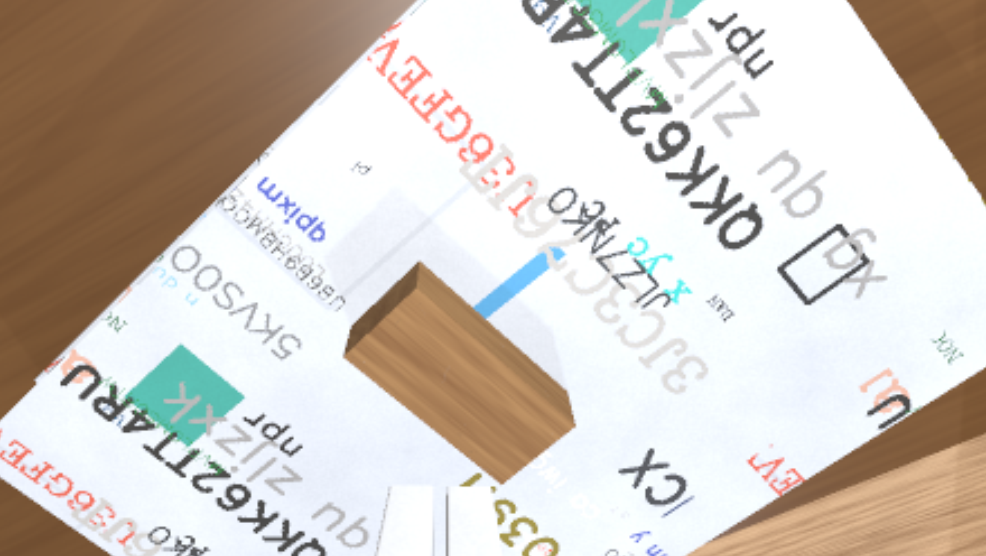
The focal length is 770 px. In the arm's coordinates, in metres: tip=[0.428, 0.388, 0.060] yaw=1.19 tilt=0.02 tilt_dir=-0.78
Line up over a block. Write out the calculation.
Block: pixel (460, 375)
Going straight down, the gripper lands at: (443, 372)
Error right in the picture ≈ 0.004 m
Error up in the picture ≈ -0.001 m
Picture right, in the arm's axes = (cos(yaw), sin(yaw)) = (cos(1.19), sin(1.19)) = (0.372, 0.928)
Picture up, in the arm's axes = (-sin(yaw), cos(yaw)) = (-0.928, 0.372)
Move = error right × picture right + error up × picture up = 0.004 × (0.372, 0.928) + (-0.001) × (-0.928, 0.372) = (0.002, 0.003) m
Target = tip + move = (0.428, 0.388) + (0.002, 0.003) = (0.430, 0.391) m
Distance to move = √(0.002² + 0.003²) = 0.004 m
Lined up already (within 0.02 m)? 0.004 < 0.02, so yes
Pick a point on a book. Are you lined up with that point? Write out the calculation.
Book: pixel (592, 218)
Going straight down, the gripper lands at: (443, 372)
Error right in the picture ≈ 0.031 m
Error up in the picture ≈ 0.031 m
Picture right, in the arm's axes = (cos(yaw), sin(yaw)) = (cos(1.19), sin(1.19)) = (0.372, 0.928)
Picture up, in the arm's axes = (-sin(yaw), cos(yaw)) = (-0.928, 0.372)
Move = error right × picture right + error up × picture up = 0.031 × (0.372, 0.928) + 0.031 × (-0.928, 0.372) = (-0.017, 0.040) m
Target = tip + move = (0.428, 0.388) + (-0.017, 0.040) = (0.411, 0.428) m
Distance to move = √((-0.017)² + 0.040²) = 0.043 m
Lined up (within 0.02 m)? 0.043 ≥ 0.02, so no
